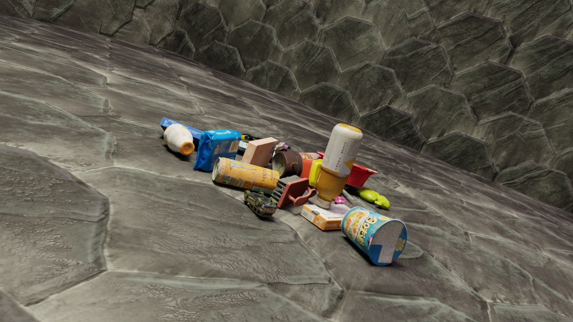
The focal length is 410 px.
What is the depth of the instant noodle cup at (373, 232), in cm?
83.6
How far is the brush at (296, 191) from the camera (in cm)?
95.5
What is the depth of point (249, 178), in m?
0.91
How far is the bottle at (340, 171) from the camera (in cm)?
91.1
